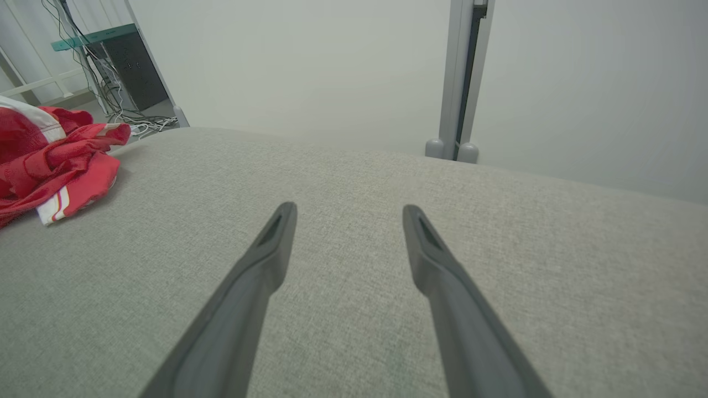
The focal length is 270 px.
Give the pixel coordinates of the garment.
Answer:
[50,161]

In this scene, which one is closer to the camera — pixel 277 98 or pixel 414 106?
pixel 414 106

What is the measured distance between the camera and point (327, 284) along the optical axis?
174 mm

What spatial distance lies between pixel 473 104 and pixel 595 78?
181 millimetres

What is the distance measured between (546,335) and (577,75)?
447 mm

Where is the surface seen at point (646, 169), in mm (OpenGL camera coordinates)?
(491, 43, -420)

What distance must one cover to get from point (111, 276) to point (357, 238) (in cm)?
19.1

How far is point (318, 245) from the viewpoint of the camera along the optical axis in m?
0.202

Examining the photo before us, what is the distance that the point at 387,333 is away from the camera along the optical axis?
0.476 feet

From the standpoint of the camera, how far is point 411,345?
0.138m

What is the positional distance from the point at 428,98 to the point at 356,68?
16.7cm

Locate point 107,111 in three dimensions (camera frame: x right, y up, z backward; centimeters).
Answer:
(-171.9, 59.7, -184.2)

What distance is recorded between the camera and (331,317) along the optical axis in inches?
6.12

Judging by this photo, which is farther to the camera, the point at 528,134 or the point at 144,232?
the point at 528,134

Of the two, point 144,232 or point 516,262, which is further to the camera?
point 144,232

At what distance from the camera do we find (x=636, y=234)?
7.36 inches

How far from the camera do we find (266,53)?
0.667 meters

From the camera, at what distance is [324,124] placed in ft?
2.317
